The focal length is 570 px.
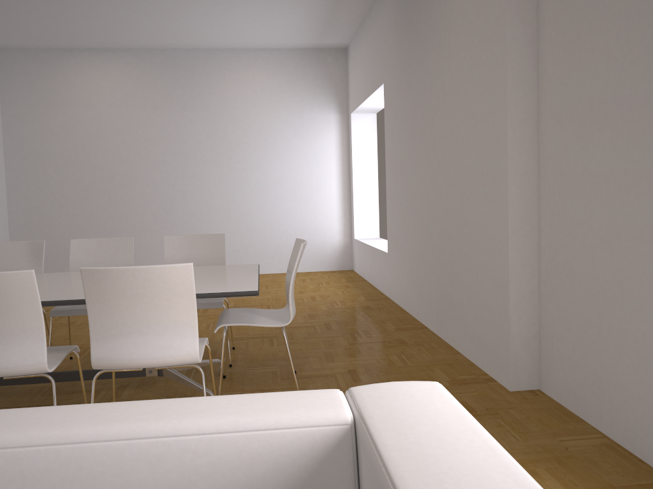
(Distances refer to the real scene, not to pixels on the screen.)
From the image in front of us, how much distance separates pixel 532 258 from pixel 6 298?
2745 millimetres

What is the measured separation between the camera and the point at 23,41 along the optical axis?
7.96m

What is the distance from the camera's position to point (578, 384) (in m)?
2.97

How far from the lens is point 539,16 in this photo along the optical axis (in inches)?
127

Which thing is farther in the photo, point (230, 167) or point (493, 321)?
point (230, 167)

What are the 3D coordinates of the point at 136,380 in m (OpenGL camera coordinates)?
(-1.28, -1.00, -3.80)

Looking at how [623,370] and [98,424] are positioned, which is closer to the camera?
[98,424]

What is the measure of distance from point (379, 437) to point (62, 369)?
12.8ft

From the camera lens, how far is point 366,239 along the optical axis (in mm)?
8657

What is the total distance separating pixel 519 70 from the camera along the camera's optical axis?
3261mm

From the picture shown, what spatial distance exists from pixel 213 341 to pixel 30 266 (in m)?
1.53

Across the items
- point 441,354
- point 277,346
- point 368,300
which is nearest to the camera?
point 441,354

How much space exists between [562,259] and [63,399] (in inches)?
120

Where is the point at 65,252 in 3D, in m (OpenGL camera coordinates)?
(-3.96, -0.30, -8.56)

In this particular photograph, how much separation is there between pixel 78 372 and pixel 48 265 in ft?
19.0

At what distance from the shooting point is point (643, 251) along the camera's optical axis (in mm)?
2422

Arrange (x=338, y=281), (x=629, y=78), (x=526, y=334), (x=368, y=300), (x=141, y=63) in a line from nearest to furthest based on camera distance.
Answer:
(x=629, y=78) < (x=526, y=334) < (x=368, y=300) < (x=338, y=281) < (x=141, y=63)

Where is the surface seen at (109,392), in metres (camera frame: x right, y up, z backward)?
(-1.37, -1.01, -3.58)

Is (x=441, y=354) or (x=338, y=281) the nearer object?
(x=441, y=354)

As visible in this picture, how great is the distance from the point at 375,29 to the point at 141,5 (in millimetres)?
2768

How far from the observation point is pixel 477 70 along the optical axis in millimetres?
3679

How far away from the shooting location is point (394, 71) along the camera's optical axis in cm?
589

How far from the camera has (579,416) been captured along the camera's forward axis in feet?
9.72
